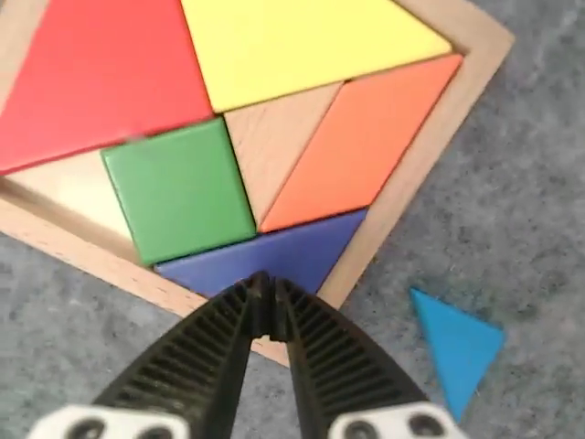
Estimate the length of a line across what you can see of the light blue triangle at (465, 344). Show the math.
Physical size ~ 2.5 cm
Edge pixels: (431, 356), (503, 333)
Size in pixels = sqrt((503 - 431)**2 + (356 - 333)**2) = 76 px
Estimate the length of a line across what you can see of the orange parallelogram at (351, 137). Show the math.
Physical size ~ 2.5 cm
Edge pixels: (322, 119), (395, 165)
Size in pixels = sqrt((395 - 322)**2 + (165 - 119)**2) = 86 px
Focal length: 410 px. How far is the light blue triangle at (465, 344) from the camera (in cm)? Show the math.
Distance = focal length * physical size / size in pixels = 410 * 2.5 / 76 = 13.5 cm
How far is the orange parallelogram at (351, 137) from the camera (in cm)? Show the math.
Distance = focal length * physical size / size in pixels = 410 * 2.5 / 86 = 11.9 cm
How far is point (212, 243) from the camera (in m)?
0.12
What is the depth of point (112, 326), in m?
0.14
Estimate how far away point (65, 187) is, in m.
0.12
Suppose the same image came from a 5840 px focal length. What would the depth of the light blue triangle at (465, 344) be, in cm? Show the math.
Distance = focal length * physical size / size in pixels = 5840 * 2.5 / 76 = 192.1 cm
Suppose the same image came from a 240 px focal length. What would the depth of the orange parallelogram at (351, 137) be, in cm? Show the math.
Distance = focal length * physical size / size in pixels = 240 * 2.5 / 86 = 7.0 cm
